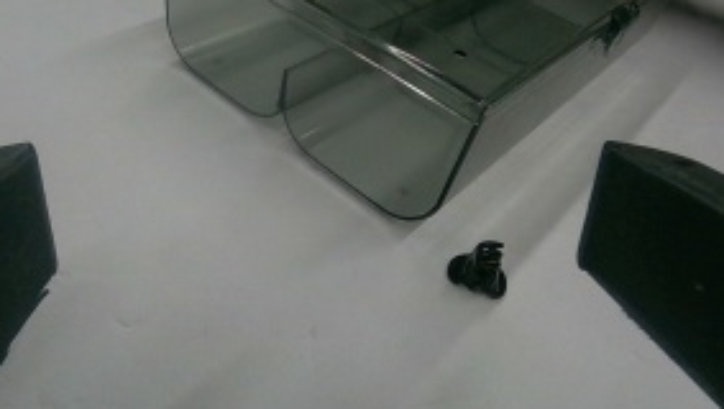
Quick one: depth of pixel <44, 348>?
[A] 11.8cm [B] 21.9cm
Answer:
A
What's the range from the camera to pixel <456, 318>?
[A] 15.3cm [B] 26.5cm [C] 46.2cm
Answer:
A
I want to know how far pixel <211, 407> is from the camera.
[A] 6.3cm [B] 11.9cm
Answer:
B
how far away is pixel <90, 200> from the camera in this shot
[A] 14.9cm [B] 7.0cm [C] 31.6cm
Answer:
A
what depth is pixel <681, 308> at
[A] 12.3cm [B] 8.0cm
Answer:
B
